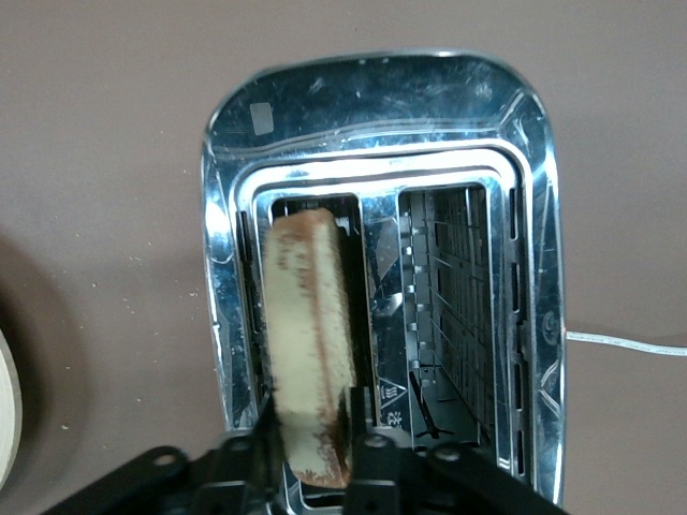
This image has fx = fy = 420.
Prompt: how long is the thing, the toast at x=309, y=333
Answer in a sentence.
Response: Based on the photo, the length of the toast at x=309, y=333 is estimated at 10.0 cm.

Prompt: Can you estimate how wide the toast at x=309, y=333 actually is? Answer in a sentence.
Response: To fit around the toast at x=309, y=333, the fingers should spread 3.1 cm.

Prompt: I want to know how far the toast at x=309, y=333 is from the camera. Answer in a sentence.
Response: From the look of it, the toast at x=309, y=333 is 14.9 cm from the camera.

